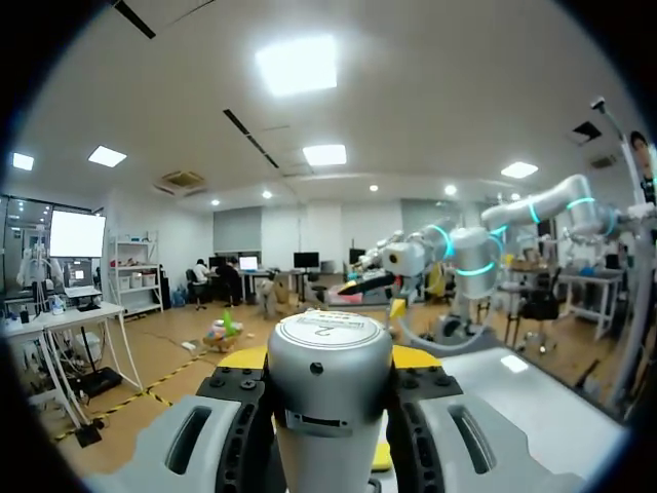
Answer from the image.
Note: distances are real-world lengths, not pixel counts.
The distance of point (428, 199) from point (224, 231) is about five hundred thirty-seven centimetres.
The distance from the camera to point (344, 154) is three hundred five centimetres.
Of point (359, 407) and point (276, 158), the one with the larger depth is point (276, 158).
